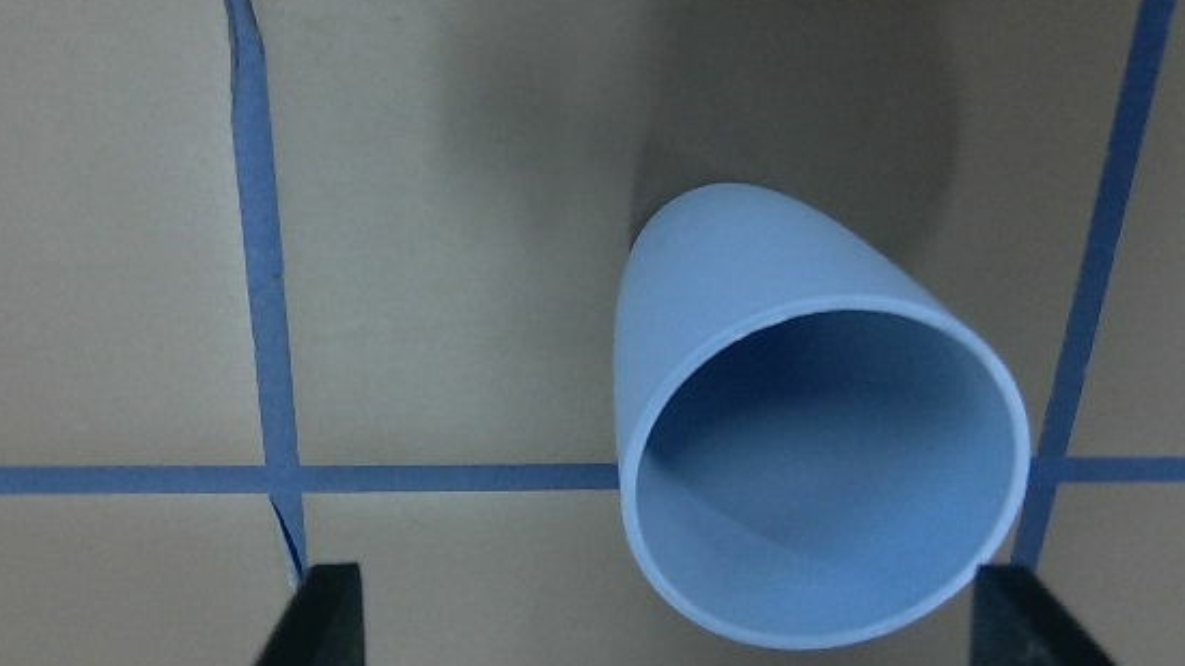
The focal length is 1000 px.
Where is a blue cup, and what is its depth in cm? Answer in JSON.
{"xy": [824, 432], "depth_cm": 24.9}
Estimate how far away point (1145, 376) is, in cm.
29.5
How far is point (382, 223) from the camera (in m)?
0.26
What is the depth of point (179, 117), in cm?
25.0
